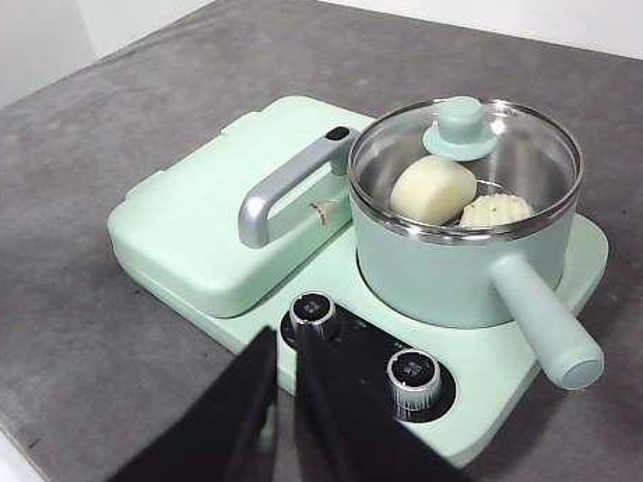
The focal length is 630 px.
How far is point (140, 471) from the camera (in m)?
0.074
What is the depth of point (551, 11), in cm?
82.4
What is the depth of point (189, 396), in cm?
49.3
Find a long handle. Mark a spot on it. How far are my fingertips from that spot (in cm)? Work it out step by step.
Where the fingertips would meet: pixel (288, 346), depth ≈ 12.3 cm
Long handle: pixel (569, 354), depth ≈ 33.6 cm
Ahead = object depth − fingertip depth = 33.6 − 12.3 = 21.3 cm
Right of the fingertips ≈ 15.0 cm
Down from the fingertips ≈ 5.5 cm
Distance = √(ahead² + right² + down²) = √(21.3² + 15.0² + 5.5²) = 26.6 cm
